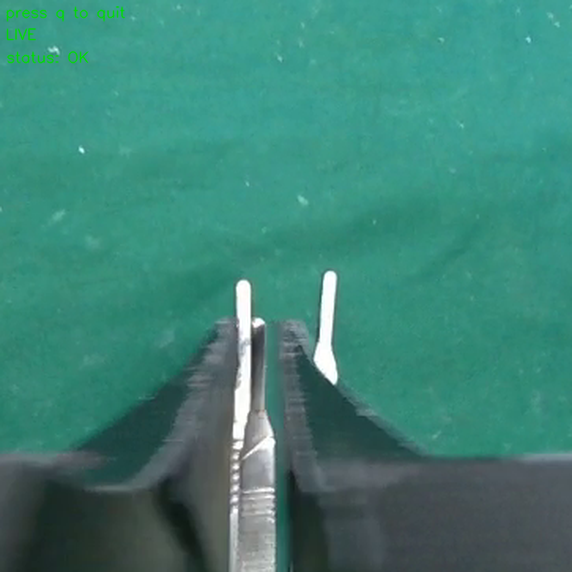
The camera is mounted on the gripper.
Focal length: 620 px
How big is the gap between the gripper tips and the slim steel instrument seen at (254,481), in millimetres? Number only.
49
